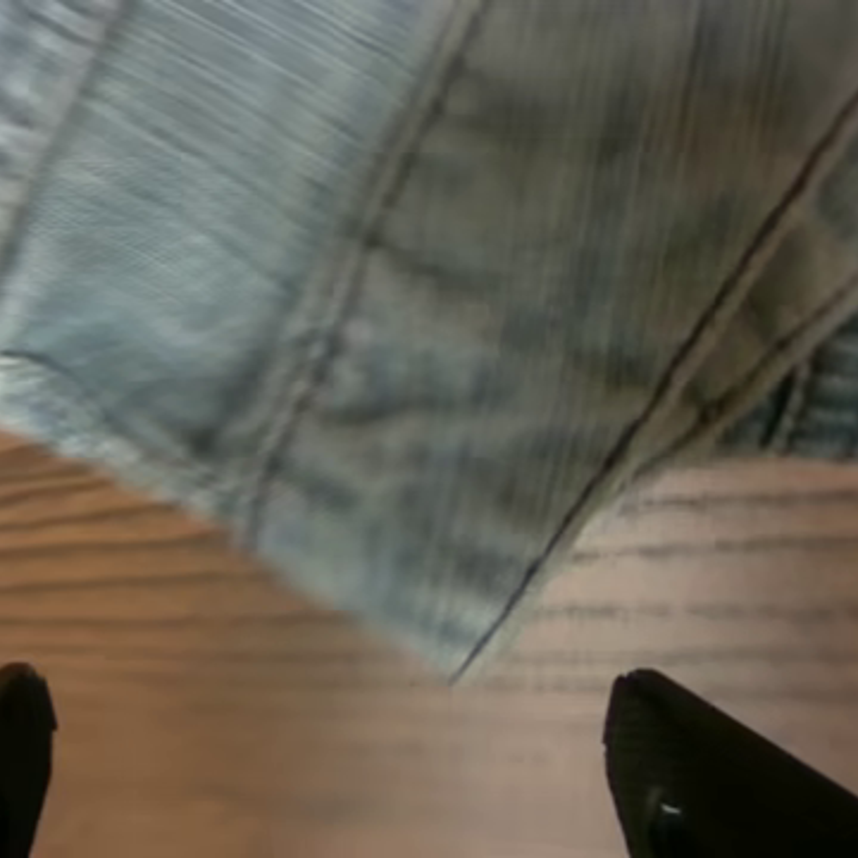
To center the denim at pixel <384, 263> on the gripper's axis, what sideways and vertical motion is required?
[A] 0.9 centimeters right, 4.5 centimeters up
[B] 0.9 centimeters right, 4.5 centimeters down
A
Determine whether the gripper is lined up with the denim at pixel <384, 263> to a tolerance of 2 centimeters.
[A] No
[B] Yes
A
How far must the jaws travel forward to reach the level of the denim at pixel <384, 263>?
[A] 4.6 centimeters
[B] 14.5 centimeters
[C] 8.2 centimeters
A
